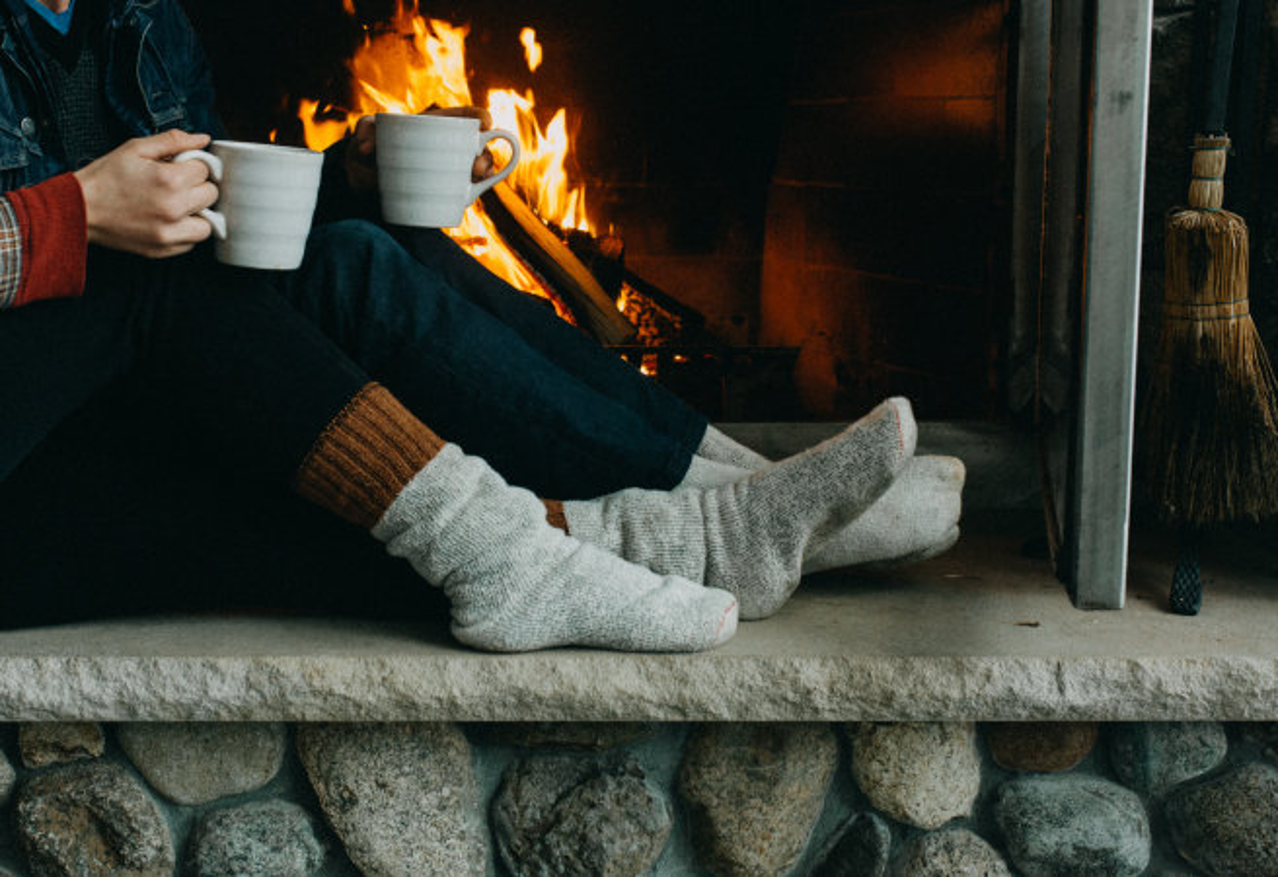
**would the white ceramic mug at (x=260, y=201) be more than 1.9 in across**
yep

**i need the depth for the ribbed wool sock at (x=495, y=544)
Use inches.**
approx. 60.7 in

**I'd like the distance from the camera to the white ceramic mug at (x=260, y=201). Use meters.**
approx. 1.505 m

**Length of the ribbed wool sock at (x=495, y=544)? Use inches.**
approx. 13.6 in

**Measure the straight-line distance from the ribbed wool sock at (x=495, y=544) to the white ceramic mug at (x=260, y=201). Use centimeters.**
approx. 31.4 cm

